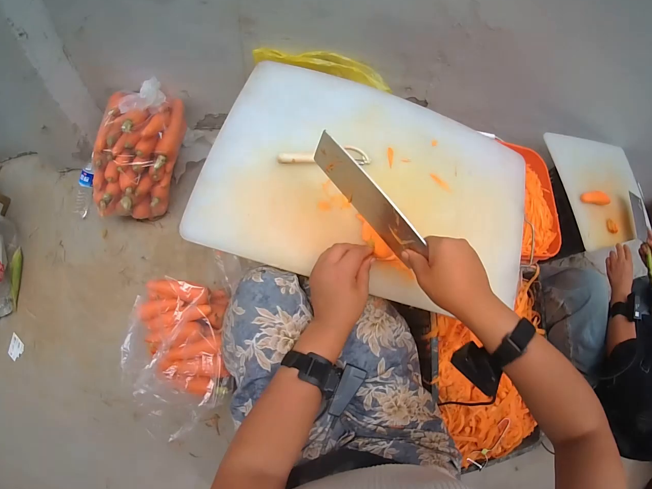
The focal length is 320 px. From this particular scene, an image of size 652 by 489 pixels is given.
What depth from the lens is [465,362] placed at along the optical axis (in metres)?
0.31

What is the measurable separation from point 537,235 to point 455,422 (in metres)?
0.48

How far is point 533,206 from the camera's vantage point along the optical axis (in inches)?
24.51

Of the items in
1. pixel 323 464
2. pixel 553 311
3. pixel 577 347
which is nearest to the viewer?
pixel 323 464

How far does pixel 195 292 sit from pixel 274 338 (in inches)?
13.17

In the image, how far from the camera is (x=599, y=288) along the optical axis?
51.3cm

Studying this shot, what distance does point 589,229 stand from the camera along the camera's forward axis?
2.064 ft

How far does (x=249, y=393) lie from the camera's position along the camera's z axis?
0.38 metres

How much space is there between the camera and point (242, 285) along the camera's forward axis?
417 millimetres

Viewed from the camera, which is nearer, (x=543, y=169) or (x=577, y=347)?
(x=577, y=347)

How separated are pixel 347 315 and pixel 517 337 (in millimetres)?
200

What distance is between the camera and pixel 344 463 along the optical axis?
36.1cm

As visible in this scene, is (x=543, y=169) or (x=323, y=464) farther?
(x=543, y=169)

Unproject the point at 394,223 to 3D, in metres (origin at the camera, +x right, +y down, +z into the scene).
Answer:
(0.082, -0.025, 0.372)

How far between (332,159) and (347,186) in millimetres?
44

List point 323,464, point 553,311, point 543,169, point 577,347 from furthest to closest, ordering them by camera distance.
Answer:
point 543,169
point 553,311
point 577,347
point 323,464

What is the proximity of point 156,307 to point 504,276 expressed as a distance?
0.68 meters

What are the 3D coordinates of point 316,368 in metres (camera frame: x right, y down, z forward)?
(-0.013, 0.145, 0.349)

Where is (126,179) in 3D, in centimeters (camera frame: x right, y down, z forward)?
(-51.2, -17.8, 68.0)

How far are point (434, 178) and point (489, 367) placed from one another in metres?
0.32

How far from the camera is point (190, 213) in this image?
0.44 m

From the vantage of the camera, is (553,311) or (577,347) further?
(553,311)

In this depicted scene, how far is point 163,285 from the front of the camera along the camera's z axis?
0.63 meters
